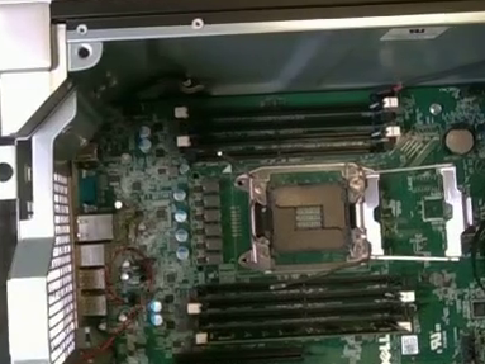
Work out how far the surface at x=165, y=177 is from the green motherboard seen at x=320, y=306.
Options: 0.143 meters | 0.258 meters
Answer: 0.143 meters
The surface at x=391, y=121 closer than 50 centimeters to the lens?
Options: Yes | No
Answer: Yes
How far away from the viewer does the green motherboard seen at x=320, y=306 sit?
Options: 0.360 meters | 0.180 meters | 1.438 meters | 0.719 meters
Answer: 0.360 meters
